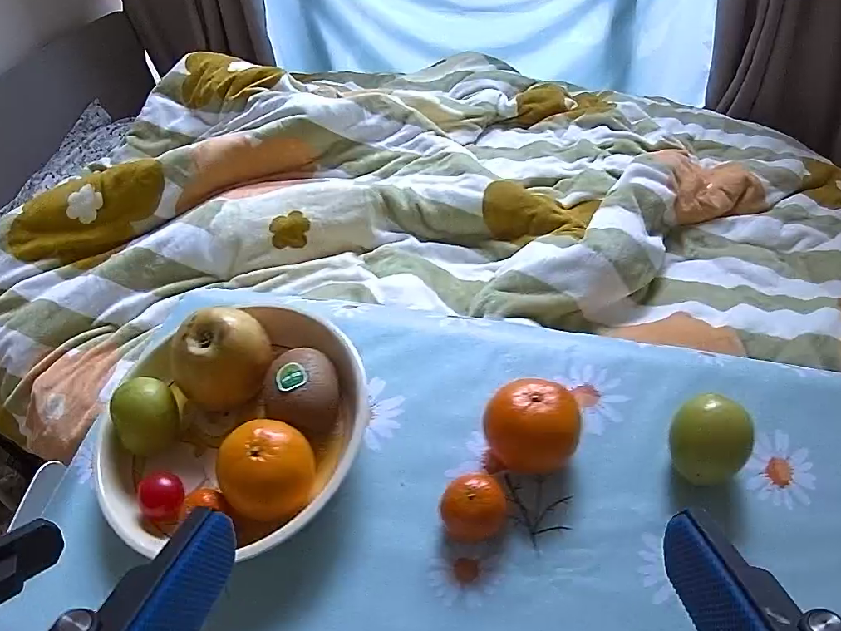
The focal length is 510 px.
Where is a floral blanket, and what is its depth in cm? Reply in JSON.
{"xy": [460, 185], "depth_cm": 74.5}
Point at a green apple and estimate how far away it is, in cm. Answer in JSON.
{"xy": [710, 430], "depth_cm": 26.0}
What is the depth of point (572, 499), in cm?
28.9
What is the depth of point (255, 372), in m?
0.321
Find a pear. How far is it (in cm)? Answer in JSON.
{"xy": [220, 351], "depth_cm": 30.2}
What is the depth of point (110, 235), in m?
0.764
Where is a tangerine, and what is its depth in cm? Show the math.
Location: (534, 418)
Opposite edges: (484, 426), (580, 426)
Size in the image = 580 - 484 = 96 px
Actual size ≈ 5.5 cm
Depth = focal length · actual size / size in the image = 510 · 5.5 / 96 = 29.2 cm
